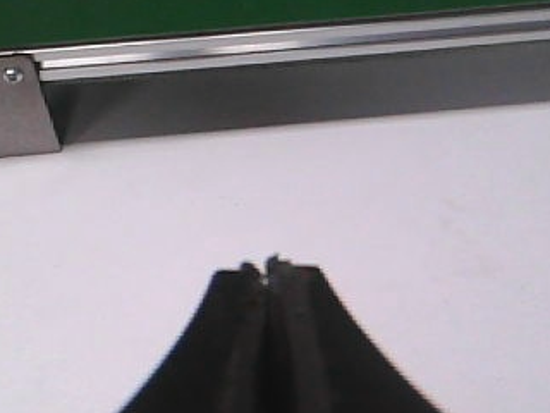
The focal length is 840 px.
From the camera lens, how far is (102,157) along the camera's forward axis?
0.374 metres

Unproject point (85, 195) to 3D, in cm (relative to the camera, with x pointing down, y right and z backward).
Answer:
(-0.5, -8.2, -36.5)

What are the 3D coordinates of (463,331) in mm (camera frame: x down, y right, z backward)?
(49, 75, -345)

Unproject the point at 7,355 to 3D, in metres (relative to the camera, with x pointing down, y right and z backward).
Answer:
(0.057, -0.103, -0.331)

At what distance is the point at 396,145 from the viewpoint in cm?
38.5

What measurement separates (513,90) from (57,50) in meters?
0.214

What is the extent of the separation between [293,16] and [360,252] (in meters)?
0.103

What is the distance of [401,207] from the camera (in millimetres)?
370

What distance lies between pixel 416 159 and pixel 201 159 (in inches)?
3.82

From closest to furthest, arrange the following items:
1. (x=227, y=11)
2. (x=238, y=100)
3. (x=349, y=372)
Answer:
(x=349, y=372) < (x=227, y=11) < (x=238, y=100)

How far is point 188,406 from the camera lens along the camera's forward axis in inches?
3.24

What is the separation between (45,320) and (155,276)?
0.152ft

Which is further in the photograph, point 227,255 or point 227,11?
point 227,255

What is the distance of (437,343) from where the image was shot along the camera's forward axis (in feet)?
1.124

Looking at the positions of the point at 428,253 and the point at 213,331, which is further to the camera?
the point at 428,253

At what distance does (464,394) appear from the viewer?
1.094 feet

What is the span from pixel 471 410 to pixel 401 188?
9.7 centimetres

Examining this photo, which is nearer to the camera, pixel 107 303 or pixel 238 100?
pixel 107 303

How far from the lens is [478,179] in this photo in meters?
0.378

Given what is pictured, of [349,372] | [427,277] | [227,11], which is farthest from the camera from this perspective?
[427,277]

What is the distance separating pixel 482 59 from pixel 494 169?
6.2 centimetres

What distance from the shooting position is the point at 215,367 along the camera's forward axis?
9.1cm

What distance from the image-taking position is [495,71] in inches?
15.99
